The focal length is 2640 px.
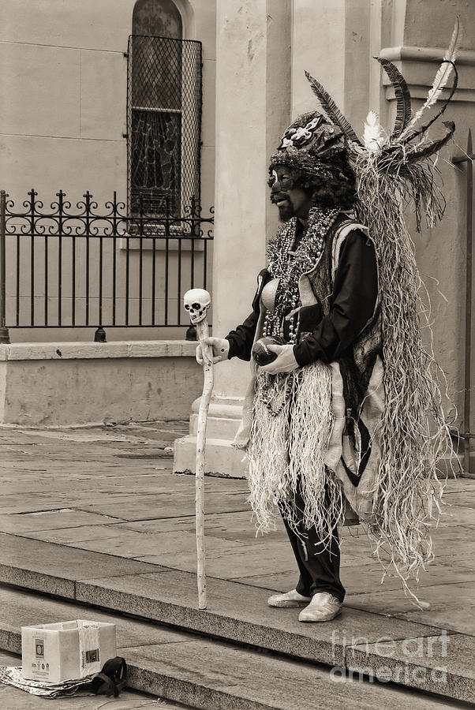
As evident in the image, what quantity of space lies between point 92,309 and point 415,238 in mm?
11214

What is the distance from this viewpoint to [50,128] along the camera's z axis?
28.9 metres

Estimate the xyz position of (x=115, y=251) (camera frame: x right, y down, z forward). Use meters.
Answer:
(-1.32, -1.12, 28.53)

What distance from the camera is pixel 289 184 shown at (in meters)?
10.5

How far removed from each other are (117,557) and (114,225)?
14689mm

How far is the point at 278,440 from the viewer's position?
1043 centimetres

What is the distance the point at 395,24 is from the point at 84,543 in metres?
5.95

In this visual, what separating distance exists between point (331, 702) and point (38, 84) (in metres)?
20.4

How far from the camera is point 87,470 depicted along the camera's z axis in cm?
2037

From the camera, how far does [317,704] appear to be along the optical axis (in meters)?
8.82

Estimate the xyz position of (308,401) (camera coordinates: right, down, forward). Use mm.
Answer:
(275, 179, 10266)

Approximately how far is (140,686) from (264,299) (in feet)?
5.73

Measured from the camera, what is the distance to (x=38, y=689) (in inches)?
384

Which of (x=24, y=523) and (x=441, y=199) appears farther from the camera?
(x=441, y=199)

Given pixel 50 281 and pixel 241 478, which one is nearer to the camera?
pixel 241 478

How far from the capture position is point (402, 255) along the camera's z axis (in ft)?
34.8

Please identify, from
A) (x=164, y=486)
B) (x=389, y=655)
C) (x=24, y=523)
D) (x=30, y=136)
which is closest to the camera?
(x=389, y=655)

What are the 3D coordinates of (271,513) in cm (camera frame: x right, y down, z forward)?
(14, 64, 1066)

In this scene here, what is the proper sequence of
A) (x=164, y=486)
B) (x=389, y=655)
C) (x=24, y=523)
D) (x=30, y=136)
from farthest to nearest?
(x=30, y=136) > (x=164, y=486) > (x=24, y=523) > (x=389, y=655)

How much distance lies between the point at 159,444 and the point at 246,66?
589cm

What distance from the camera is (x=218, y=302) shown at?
65.4 ft

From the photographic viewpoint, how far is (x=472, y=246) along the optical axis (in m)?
18.6
